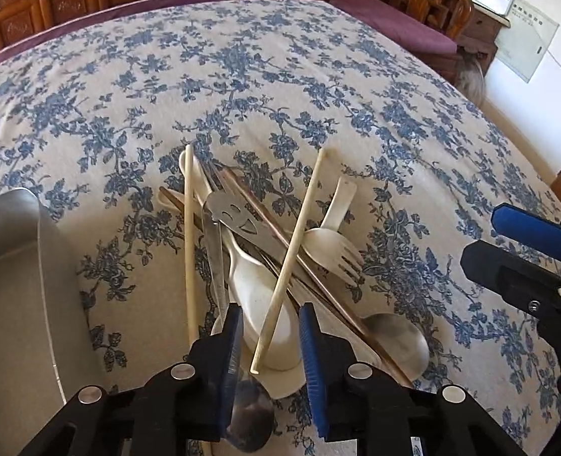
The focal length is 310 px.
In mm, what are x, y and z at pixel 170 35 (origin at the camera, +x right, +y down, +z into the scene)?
(-161, -290, 379)

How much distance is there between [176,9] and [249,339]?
1.946 ft

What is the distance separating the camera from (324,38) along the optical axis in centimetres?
42.4

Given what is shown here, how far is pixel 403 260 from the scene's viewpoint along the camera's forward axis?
211 millimetres

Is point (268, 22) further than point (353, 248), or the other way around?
point (268, 22)

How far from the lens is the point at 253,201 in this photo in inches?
8.52

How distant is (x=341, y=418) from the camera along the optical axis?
0.208 feet

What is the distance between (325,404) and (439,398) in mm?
30

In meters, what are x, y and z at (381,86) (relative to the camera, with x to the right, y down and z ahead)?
(0.131, -0.181, 0.353)

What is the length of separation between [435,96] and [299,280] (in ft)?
1.18

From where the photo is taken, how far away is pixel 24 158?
8.56 inches

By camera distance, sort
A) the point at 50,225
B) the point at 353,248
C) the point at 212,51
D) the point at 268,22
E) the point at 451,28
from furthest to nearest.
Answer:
the point at 451,28 → the point at 268,22 → the point at 212,51 → the point at 353,248 → the point at 50,225

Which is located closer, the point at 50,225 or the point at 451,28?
the point at 50,225

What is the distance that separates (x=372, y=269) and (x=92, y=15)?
116.6cm

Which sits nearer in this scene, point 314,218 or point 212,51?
point 314,218

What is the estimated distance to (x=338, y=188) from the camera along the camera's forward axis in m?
0.21

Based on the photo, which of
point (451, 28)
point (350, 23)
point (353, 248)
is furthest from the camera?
point (451, 28)

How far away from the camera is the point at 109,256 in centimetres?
18.1

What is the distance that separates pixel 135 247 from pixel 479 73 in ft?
6.09

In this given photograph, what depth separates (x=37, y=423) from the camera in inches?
4.37

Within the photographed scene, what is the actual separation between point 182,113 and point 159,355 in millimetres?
216

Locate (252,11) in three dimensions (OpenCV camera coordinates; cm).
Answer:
(-5.0, -40.3, 47.3)

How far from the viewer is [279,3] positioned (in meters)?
0.52
